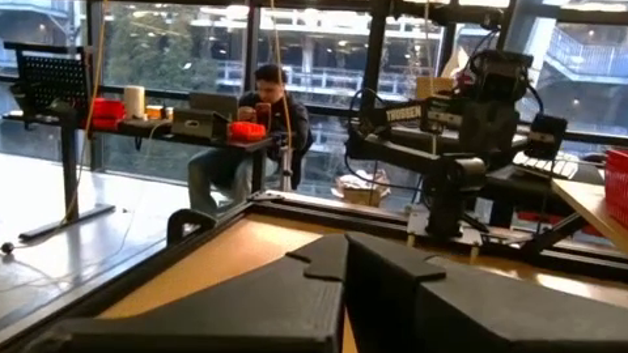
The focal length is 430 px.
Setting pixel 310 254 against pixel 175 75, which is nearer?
pixel 310 254

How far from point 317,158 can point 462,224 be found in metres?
2.566

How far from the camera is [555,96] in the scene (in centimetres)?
304.0

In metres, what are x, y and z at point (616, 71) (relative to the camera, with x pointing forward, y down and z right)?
(2.943, -0.729, 2.095)

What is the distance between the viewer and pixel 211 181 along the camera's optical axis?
8.833 feet

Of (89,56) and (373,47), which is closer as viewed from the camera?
(373,47)

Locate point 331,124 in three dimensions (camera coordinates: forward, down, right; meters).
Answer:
(3.309, -0.401, 0.136)

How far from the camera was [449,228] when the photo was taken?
0.775 metres

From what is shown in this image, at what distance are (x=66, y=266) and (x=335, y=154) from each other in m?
1.978

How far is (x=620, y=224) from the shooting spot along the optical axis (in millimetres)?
466

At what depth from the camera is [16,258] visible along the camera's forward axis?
2376 mm

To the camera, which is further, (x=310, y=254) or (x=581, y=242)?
(x=581, y=242)

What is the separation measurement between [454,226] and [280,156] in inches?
81.19

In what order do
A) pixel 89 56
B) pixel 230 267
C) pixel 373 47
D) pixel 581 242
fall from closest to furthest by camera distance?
pixel 230 267
pixel 581 242
pixel 373 47
pixel 89 56

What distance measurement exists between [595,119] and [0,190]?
4.569 m

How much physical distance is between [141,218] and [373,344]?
3.342 meters

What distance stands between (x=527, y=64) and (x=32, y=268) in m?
2.580

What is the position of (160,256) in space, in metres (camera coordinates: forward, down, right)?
(0.594, 0.114, -0.218)

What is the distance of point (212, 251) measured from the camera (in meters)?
0.674

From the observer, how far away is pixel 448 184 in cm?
75.0

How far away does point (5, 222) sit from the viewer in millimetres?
2787

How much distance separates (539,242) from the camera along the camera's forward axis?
2.471ft

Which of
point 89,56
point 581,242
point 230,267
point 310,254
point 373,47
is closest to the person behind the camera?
point 310,254
